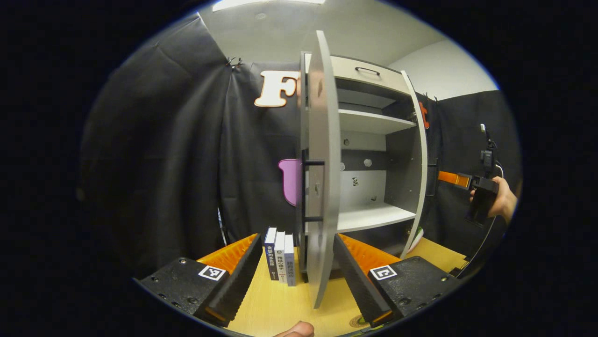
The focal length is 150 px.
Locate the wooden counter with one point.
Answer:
(275, 304)

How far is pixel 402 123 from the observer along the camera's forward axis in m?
0.479

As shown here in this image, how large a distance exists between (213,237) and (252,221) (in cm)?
25.6

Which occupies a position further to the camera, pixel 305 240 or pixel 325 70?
pixel 305 240

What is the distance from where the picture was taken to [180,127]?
0.416 meters

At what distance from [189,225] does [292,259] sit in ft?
1.435

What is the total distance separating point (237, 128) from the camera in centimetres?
74.7

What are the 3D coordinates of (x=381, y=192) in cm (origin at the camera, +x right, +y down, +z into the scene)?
(45.7, 13.3, 71.8)

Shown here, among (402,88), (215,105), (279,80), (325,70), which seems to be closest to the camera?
(325,70)

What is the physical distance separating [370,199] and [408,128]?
1.489ft

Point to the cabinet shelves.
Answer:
(373,216)

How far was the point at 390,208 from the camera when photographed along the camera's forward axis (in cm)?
61.0

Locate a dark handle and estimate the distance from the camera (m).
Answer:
(366, 70), 0.427 m

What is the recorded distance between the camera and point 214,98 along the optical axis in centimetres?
60.0

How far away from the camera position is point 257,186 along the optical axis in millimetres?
786

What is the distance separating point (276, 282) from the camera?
1.609 ft

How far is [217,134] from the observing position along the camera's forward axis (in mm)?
674

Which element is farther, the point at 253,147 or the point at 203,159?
the point at 253,147

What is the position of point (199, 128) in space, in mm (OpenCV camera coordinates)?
(-438, -216, 530)

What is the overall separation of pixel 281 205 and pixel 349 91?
2.415 feet
